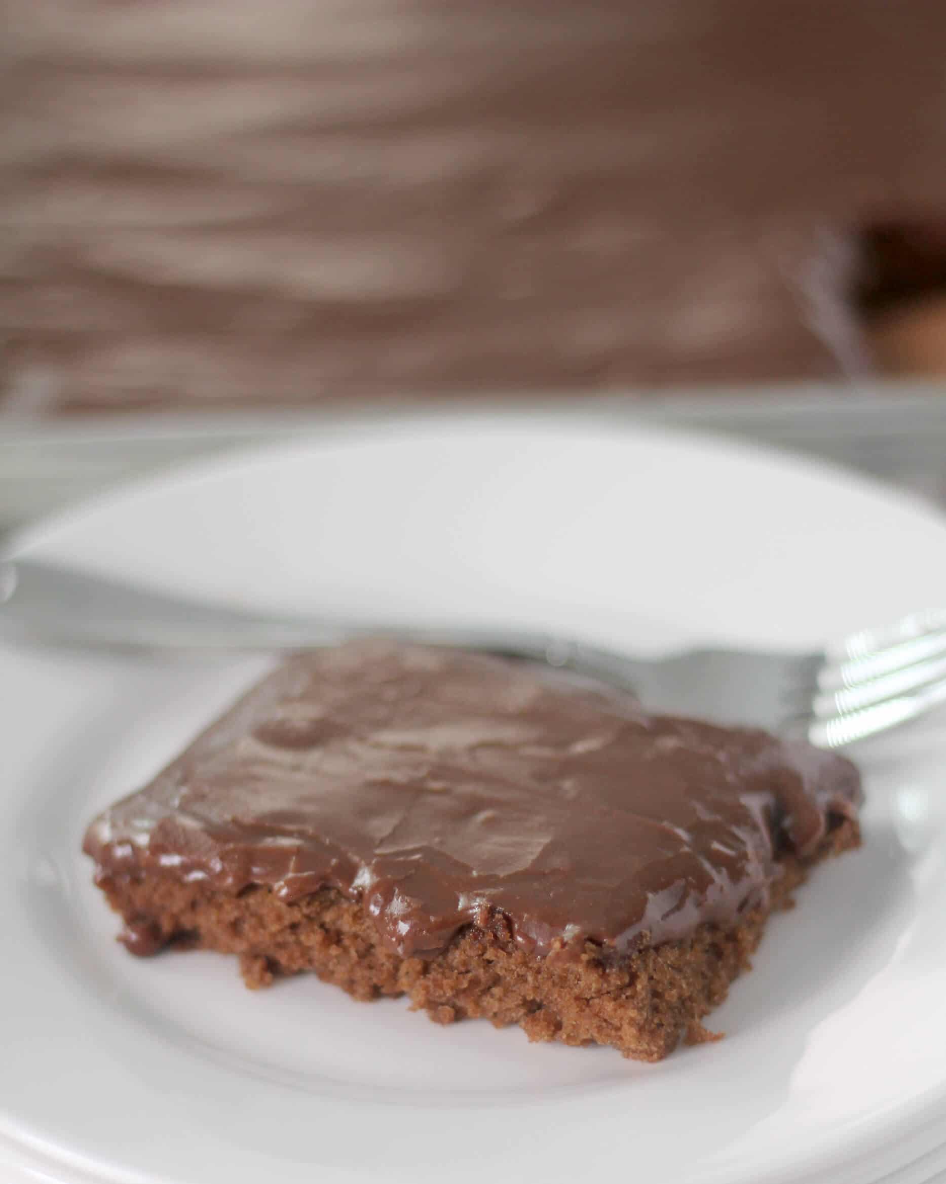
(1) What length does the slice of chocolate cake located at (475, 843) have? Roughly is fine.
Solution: About 95 mm, I think.
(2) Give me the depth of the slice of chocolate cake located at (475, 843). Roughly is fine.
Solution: The depth is 252 mm.
